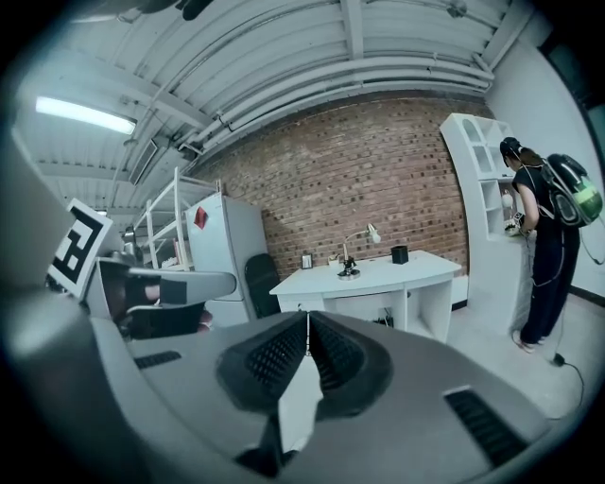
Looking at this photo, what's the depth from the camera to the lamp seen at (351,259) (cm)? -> about 88.9 cm
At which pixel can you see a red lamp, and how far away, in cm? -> I can't tell, because I don't see any red lamp.
